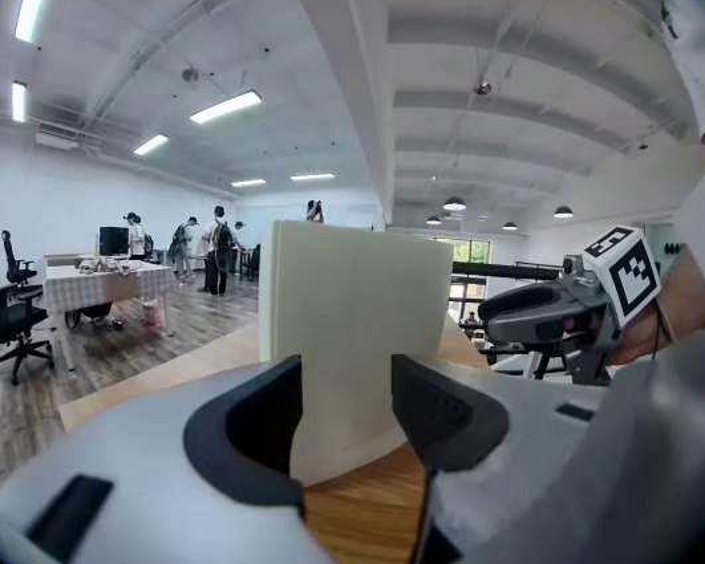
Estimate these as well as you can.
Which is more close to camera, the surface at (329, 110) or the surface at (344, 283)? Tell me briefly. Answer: Closer: the surface at (344, 283)
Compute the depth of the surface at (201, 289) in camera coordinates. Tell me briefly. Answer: Roughly 11.4 ft from the viewpoint.
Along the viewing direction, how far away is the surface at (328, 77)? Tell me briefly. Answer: It's about 6.9 ft away.
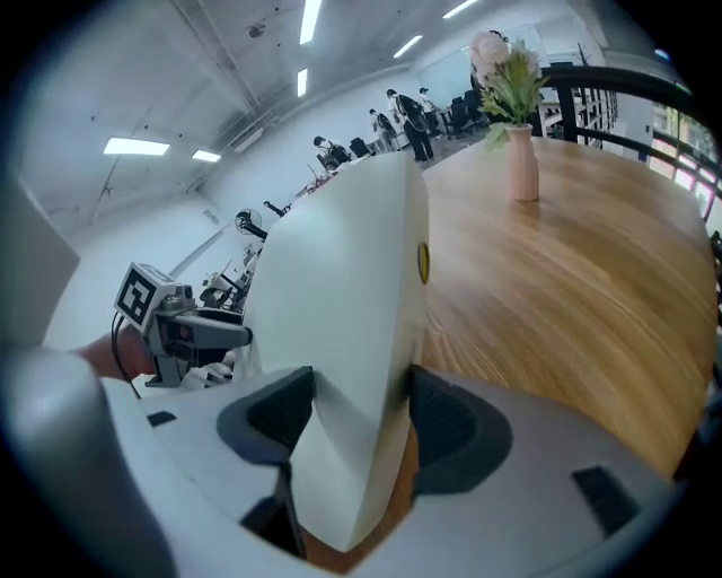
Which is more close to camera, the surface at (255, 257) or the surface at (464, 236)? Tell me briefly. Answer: Closer: the surface at (464, 236)
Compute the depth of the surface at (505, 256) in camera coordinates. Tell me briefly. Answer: Roughly 0.6 ft from the viewpoint.
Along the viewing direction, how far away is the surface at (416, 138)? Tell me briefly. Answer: It's about 8.4 ft away.
